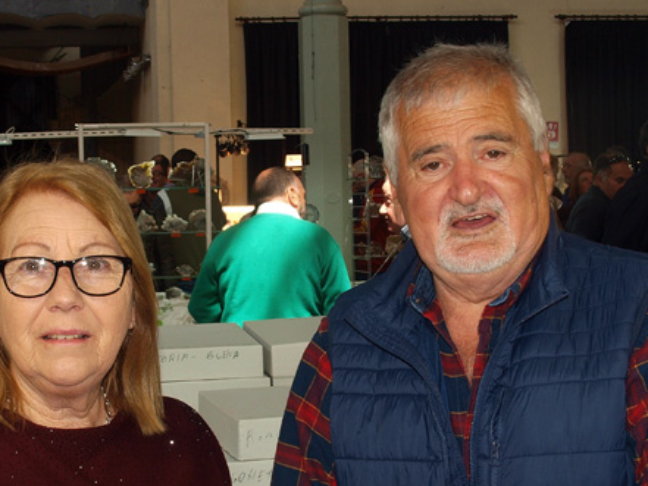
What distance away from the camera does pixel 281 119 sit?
12786 mm

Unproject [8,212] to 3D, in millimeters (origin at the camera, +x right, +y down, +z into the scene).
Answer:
(-469, -46, 1544)

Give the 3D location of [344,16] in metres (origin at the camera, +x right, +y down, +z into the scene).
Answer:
(0.10, -1.10, 5.21)

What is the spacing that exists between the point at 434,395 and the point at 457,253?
0.21 meters

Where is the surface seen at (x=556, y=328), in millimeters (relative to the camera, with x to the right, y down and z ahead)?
(326, 121, 1507)

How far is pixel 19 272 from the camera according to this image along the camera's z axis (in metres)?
1.50

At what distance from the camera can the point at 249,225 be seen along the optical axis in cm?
426

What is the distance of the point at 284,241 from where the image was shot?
419 cm

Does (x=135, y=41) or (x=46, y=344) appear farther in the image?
(x=135, y=41)

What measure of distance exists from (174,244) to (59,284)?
19.9ft

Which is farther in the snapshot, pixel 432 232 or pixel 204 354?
pixel 204 354

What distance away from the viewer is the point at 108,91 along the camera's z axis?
16.5 m

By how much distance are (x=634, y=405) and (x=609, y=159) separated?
621cm

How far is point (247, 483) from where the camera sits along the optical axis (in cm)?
234

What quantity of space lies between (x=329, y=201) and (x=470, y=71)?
359 centimetres

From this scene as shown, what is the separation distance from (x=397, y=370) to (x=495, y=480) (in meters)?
0.22

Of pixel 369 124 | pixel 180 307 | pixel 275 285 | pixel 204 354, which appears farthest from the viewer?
pixel 369 124

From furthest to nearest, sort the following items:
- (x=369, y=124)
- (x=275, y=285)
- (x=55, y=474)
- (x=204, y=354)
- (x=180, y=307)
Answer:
1. (x=369, y=124)
2. (x=180, y=307)
3. (x=275, y=285)
4. (x=204, y=354)
5. (x=55, y=474)

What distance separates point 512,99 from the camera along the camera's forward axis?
158cm

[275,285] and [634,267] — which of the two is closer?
[634,267]

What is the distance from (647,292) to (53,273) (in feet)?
2.73

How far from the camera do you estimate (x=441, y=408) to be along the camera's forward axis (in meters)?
1.53

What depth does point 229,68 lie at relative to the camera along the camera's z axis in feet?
40.9
